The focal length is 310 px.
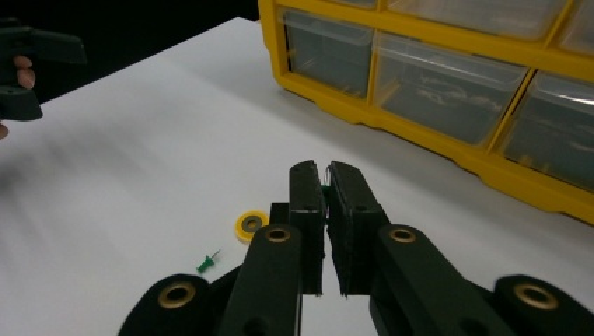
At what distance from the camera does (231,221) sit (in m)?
0.265

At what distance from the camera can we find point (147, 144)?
34.7 centimetres

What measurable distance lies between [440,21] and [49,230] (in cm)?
37.6

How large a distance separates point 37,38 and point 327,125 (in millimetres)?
287

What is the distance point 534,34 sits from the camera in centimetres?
19.5

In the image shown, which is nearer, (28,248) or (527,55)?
(527,55)

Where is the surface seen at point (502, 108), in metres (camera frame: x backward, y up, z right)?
(-0.234, 0.046, 0.159)

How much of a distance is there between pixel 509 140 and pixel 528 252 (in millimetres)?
87

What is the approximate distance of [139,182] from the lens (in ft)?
1.009

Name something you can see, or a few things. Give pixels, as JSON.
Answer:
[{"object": "tiny green pin", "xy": [322, 189]}, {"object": "ring", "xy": [250, 226]}]

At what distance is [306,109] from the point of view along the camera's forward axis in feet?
1.209

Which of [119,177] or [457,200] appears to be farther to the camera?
[119,177]

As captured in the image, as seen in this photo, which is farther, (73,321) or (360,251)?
(73,321)

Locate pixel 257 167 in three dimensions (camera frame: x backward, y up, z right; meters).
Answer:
(-0.308, 0.001, -0.039)

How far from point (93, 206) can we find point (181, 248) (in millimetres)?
111

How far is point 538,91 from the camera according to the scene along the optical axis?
20.0 centimetres

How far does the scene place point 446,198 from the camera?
262mm

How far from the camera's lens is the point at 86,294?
0.230 metres
